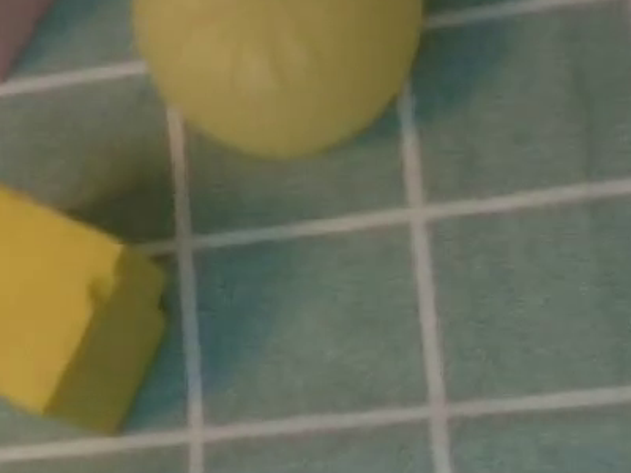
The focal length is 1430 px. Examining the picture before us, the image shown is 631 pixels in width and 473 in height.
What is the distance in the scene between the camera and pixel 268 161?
0.976ft

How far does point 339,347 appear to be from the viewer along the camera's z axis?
0.926 feet

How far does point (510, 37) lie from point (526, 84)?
0.01 m

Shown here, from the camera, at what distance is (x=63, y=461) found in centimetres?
28.9

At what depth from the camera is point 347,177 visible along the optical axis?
29.2 centimetres

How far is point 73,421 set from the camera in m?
0.27

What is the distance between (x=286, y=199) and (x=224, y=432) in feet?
0.16

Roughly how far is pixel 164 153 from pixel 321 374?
60 millimetres

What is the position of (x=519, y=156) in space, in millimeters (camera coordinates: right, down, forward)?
(40, -16, 285)

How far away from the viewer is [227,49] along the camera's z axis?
26.7 cm

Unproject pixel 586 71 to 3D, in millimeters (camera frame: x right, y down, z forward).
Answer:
(53, -32, 287)

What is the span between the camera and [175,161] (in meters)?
0.30

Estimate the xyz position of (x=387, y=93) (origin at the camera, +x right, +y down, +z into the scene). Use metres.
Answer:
(0.014, -0.028, 0.280)

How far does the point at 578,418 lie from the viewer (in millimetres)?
267

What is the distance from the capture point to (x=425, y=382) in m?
0.28

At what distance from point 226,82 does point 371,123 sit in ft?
0.12

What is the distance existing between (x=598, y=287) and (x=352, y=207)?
0.05m
